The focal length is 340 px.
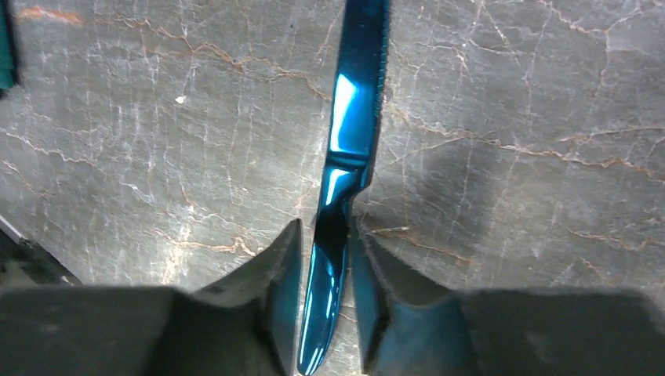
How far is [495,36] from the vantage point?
4.69 inches

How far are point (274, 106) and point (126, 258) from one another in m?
0.146

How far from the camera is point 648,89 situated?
107mm

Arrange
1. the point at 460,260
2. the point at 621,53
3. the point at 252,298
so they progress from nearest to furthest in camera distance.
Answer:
the point at 252,298
the point at 621,53
the point at 460,260

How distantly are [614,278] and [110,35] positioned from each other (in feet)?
0.849

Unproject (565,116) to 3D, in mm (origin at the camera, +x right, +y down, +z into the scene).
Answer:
(81, -25, 117)

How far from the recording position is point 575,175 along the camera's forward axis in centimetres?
11.9

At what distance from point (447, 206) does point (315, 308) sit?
0.262 feet

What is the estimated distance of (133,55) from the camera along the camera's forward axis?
0.180 metres

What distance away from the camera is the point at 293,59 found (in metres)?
0.148

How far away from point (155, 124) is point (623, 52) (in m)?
0.205

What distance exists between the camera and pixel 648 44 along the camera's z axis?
4.14 inches

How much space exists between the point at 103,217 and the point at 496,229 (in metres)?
0.227

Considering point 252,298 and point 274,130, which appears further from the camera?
point 274,130

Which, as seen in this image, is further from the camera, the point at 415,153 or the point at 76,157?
the point at 76,157

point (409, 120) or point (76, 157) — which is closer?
point (409, 120)

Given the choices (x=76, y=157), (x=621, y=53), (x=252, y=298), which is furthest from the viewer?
(x=76, y=157)

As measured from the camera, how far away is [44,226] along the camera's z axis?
24.2 cm

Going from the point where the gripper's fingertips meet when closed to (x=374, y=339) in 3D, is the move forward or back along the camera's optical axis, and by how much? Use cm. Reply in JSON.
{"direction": "back", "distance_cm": 5.7}

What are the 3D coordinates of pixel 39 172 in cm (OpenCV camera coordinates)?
(-20.1, -1.1, 23.1)

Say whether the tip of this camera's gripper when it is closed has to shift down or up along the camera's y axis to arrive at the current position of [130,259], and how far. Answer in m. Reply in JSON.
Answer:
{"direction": "down", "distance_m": 0.028}

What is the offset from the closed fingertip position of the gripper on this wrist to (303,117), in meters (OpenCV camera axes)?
(-0.011, -0.049, 0.003)

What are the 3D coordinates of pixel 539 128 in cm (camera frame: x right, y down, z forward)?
(7.4, -2.2, 12.0)

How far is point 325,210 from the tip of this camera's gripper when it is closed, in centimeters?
0.8

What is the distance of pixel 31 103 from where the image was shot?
0.219 m

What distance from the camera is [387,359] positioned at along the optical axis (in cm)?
7.3

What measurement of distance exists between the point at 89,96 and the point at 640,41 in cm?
25.8
